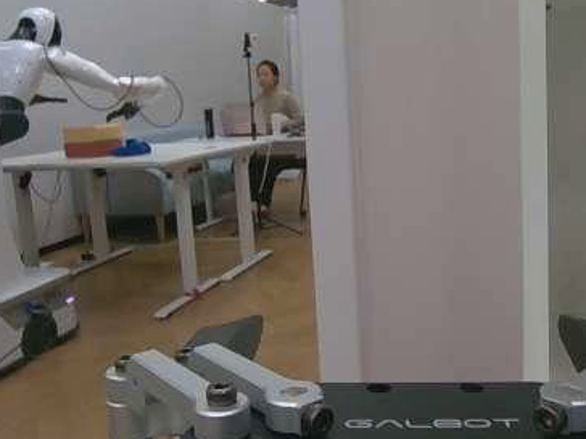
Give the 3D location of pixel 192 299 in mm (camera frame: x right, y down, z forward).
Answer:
(-494, 399, 3305)

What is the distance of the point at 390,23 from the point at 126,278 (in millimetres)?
3307

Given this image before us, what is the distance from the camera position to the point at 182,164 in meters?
3.145

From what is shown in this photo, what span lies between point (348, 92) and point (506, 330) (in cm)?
32.7

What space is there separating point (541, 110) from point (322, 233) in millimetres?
378

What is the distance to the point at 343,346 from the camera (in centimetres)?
76.9

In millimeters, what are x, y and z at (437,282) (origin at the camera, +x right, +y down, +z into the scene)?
(168, 73, 727)

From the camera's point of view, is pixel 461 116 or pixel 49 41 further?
pixel 49 41

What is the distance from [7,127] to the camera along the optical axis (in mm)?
2652

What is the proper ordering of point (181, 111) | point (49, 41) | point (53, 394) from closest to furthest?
point (53, 394), point (49, 41), point (181, 111)

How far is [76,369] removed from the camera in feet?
8.440

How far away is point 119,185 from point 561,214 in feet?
14.294

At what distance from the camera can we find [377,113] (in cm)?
70.9

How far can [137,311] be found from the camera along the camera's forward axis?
3209 mm

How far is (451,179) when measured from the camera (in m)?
0.695

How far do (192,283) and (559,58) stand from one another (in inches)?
111.92

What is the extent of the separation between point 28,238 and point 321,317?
315.3cm

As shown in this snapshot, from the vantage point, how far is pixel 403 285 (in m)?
0.743

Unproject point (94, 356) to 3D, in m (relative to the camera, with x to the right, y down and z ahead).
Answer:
(-0.787, 0.545, 2.702)

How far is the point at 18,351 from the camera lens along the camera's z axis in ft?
8.538

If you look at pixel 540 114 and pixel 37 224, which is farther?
pixel 37 224

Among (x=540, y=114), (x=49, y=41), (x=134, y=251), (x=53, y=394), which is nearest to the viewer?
(x=540, y=114)

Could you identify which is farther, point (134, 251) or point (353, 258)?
point (134, 251)
